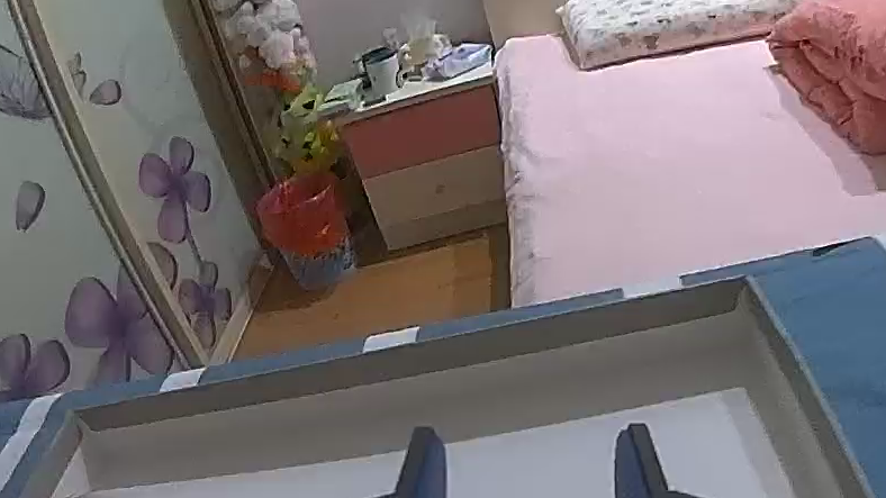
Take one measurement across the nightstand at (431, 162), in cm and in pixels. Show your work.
Actual size ≈ 45.9 cm
Endpoints: (411, 82), (450, 234)
Apparent size = √((450 − 411)² + (234 − 82)²) = 157 px
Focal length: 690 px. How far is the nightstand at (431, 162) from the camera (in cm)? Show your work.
Distance = focal length × actual size / apparent size = 690 × 45.9 / 157 = 201.7 cm
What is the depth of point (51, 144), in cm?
122.3
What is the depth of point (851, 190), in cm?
94.6
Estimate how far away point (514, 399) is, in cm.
27.3
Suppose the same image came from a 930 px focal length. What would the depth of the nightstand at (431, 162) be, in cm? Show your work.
Distance = focal length × actual size / apparent size = 930 × 45.9 / 157 = 271.9 cm
